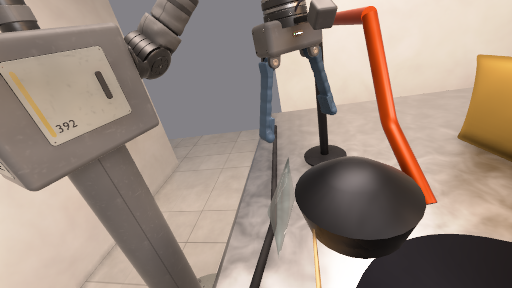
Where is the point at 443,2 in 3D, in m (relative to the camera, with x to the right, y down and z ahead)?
(1.183, -0.893, 1.403)

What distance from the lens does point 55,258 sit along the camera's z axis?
1.307 metres

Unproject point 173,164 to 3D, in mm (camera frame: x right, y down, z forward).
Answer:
(-929, 231, 2507)

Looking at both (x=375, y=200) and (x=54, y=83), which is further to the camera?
(x=54, y=83)

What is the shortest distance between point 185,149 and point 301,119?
2316 mm

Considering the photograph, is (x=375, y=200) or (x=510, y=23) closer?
(x=375, y=200)

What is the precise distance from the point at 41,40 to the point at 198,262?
137.4 cm

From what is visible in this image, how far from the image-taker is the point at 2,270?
42.74 inches

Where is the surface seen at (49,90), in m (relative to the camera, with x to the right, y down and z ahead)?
(-0.399, -0.103, 0.429)

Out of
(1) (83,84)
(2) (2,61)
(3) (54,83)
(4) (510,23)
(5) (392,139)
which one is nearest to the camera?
(5) (392,139)

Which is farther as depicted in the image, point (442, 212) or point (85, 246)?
point (85, 246)

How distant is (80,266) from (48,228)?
344 millimetres

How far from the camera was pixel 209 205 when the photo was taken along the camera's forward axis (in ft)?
6.138

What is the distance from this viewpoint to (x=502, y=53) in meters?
1.482

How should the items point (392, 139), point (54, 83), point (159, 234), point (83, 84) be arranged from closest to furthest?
point (392, 139) < point (54, 83) < point (83, 84) < point (159, 234)

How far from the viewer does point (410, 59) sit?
62.37 inches

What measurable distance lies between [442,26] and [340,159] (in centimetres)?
184.9

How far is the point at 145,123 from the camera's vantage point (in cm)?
60.5

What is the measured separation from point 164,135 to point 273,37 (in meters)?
2.331

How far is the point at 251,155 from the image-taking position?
246.3 cm

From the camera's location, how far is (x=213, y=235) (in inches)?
62.20

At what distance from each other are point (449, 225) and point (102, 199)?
2.503 feet

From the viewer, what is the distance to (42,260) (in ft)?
4.085
